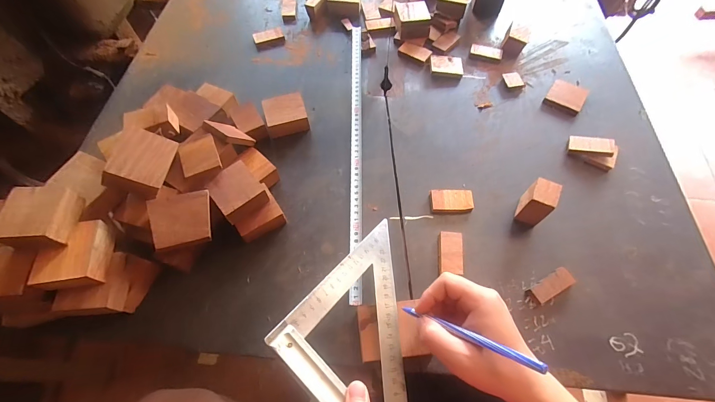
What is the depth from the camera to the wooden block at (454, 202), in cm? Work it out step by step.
Edge pixels: (430, 202), (473, 200)
True size across the view ~ 5.9 cm
Size in pixels = sqrt((473 - 430)**2 + (202 - 200)**2) = 43 px
Focal length ~ 320 px
Depth = focal length * true size / size in pixels = 320 * 5.9 / 43 = 43.9 cm
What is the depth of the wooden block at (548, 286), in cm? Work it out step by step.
Edge pixels: (531, 300), (570, 273)
True size across the view ~ 5.6 cm
Size in pixels = sqrt((570 - 531)**2 + (300 - 273)**2) = 47 px
Depth = focal length * true size / size in pixels = 320 * 5.6 / 47 = 38.1 cm
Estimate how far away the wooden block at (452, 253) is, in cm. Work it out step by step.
Edge pixels: (451, 231), (451, 273)
True size across the view ~ 5.1 cm
Size in pixels = 273 - 231 = 42 px
Depth = focal length * true size / size in pixels = 320 * 5.1 / 42 = 38.9 cm
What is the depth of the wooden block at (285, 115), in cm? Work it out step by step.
Edge pixels: (265, 121), (306, 111)
True size across the view ~ 6.6 cm
Size in pixels = sqrt((306 - 265)**2 + (121 - 111)**2) = 42 px
Depth = focal length * true size / size in pixels = 320 * 6.6 / 42 = 50.3 cm
